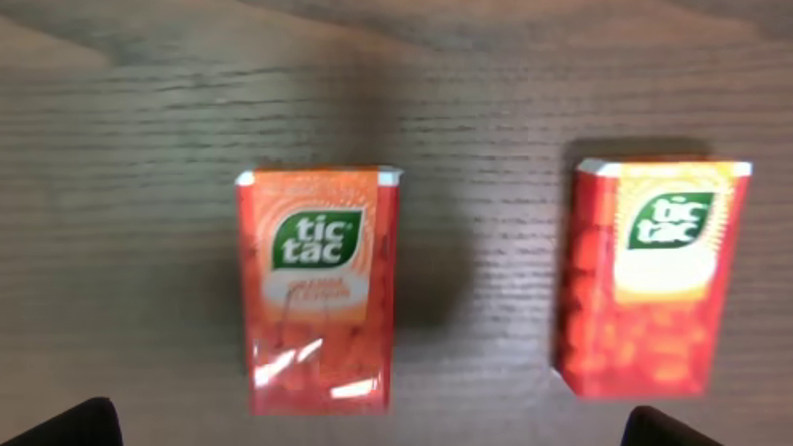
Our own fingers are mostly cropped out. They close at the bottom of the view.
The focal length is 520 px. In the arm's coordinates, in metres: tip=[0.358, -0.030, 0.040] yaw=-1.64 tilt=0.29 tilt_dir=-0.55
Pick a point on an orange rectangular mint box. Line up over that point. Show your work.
Orange rectangular mint box: pixel (315, 212)
Where the gripper would land: (350, 355)
Gap right in the image ≈ -0.009 m
Gap up in the image ≈ 0.037 m
Image right, in the arm's axes = (cos(yaw), sin(yaw)) = (cos(-1.64), sin(-1.64)) = (-0.069, -0.998)
Image up, in the arm's axes = (-sin(yaw), cos(yaw)) = (0.998, -0.069)
Move = gap right * image right + gap up * image up = -0.009 * (-0.069, -0.998) + 0.037 * (0.998, -0.069) = (0.038, 0.006) m
Target = tip + move = (0.358, -0.030) + (0.038, 0.006) = (0.396, -0.024) m
Length of the move = sqrt(0.038^2 + 0.006^2) = 0.038 m
Lined up to begin with (within 0.02 m)? 0.038 >= 0.02, so no
